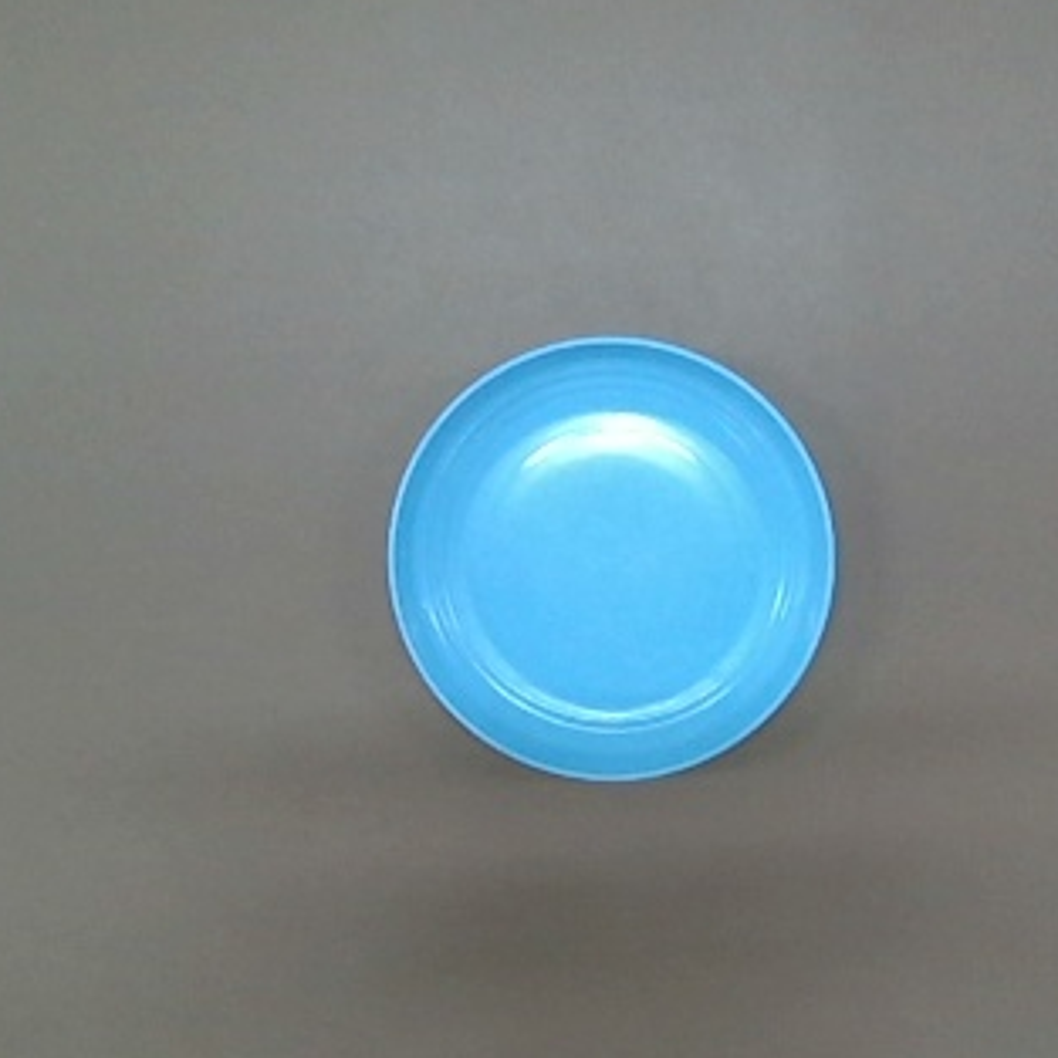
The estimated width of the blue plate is 19.7 centimetres.
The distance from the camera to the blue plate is 59.7 centimetres.
